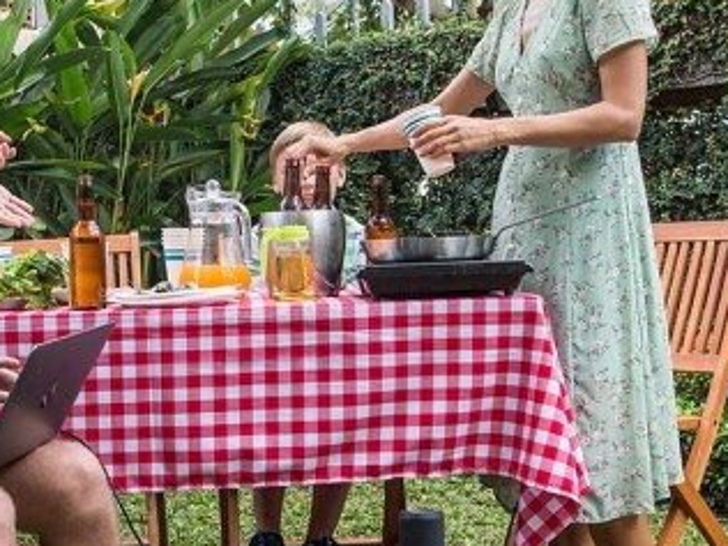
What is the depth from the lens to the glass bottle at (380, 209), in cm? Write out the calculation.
Edge pixels: (376, 174), (381, 240)
Actual span across the view ≈ 14.4 cm
Span in pixels = √((381 - 376)² + (240 - 174)²) = 66 px
Focal length ≈ 1470 px
Depth = focal length · actual span / span in pixels = 1470 · 14.4 / 66 = 320.7 cm
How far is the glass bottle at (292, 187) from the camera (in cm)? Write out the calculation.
Edge pixels: (292, 158), (292, 211)
Actual span across the view ≈ 12.5 cm
Span in pixels = 211 - 158 = 53 px
Depth = focal length · actual span / span in pixels = 1470 · 12.5 / 53 = 346.7 cm
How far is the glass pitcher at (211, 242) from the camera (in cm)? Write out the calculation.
Edge pixels: (215, 180), (208, 289)
Actual span across the view ≈ 23.9 cm
Span in pixels = √((215 - 208)² + (289 - 180)²) = 109 px
Depth = focal length · actual span / span in pixels = 1470 · 23.9 / 109 = 322.3 cm
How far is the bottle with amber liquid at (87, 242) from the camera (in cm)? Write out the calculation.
Edge pixels: (85, 175), (88, 309)
Actual span across the view ≈ 27.7 cm
Span in pixels = √((88 - 85)² + (309 - 175)²) = 134 px
Depth = focal length · actual span / span in pixels = 1470 · 27.7 / 134 = 303.9 cm
